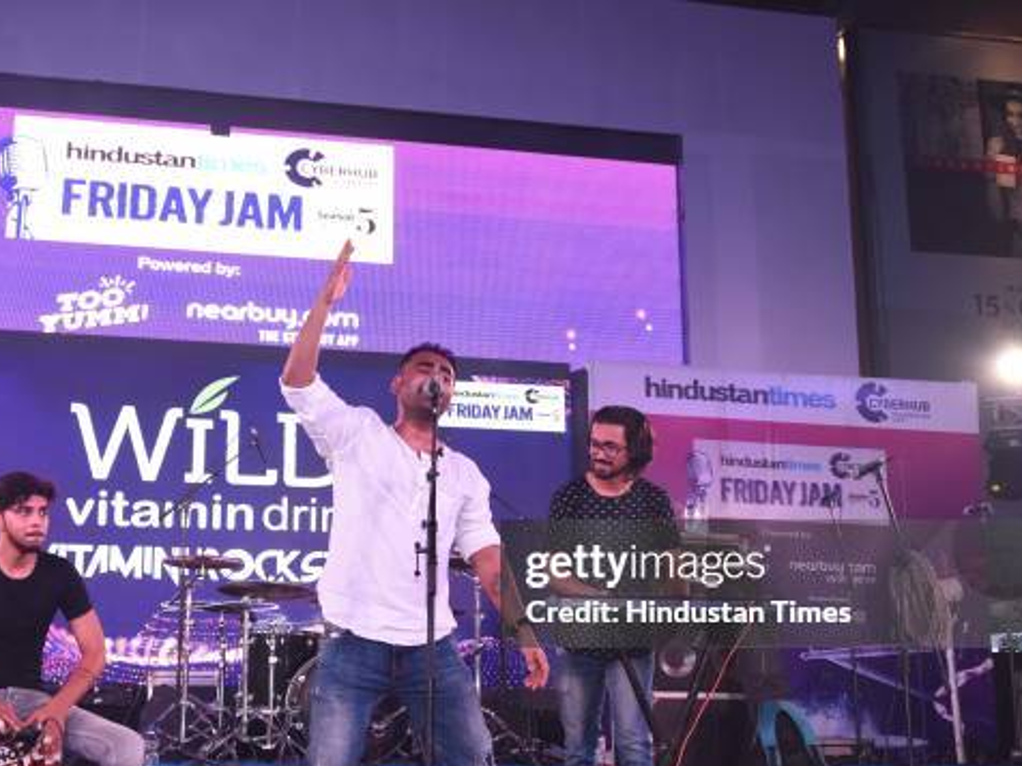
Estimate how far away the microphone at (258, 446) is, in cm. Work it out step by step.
Edge pixels: (251, 425), (264, 464)
Physical size across the line of sight ~ 26.7 cm
Apparent size = sqrt((264 - 251)**2 + (464 - 425)**2) = 41 px
Focal length ~ 1220 px
Depth = focal length * physical size / apparent size = 1220 * 26.7 / 41 = 794.5 cm
